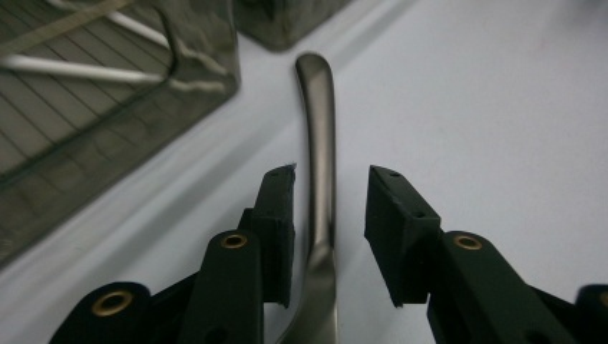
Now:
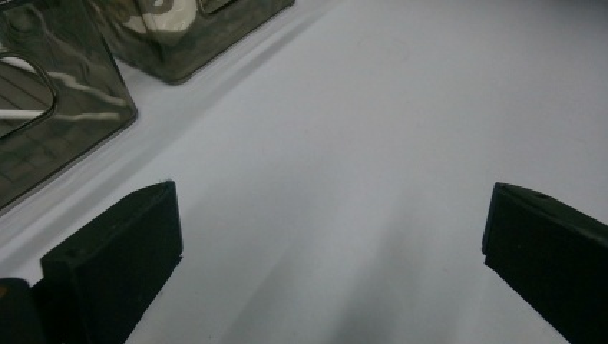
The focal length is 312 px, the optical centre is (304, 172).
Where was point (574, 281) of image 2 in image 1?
on the gripper
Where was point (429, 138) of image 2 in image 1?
[585, 148]
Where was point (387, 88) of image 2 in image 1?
[525, 80]
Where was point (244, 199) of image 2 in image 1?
hidden
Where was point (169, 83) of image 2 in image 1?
[271, 50]
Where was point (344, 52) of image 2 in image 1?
[468, 29]
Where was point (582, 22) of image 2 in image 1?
out of view
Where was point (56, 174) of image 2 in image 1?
[155, 152]
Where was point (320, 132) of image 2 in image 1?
[456, 129]
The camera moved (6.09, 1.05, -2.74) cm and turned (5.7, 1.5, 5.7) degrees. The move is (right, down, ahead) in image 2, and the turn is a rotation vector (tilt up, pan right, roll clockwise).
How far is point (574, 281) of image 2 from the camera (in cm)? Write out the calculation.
In image 1: it moves with the camera, so can't triangulate
Depth: about 6.3 cm
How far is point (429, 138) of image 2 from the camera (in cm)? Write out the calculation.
In image 1: (585, 148)
Lens distortion: small
With the camera's turn undone = (585, 148) rotated by (-5.7, -1.5, -5.7) degrees = (567, 153)
Parallax in x = 567 - 429 = 138 px
Pixels from centre = 567 - 304 = 263 px
Depth = (focal length * move right - pixels from centre * move ahead) / parallax = (312 * 6.09 - 263 * (-2.74)) / 138 = (1900.08 - (-720.62)) / 138 = 2620.7 / 138 = 19.0 cm
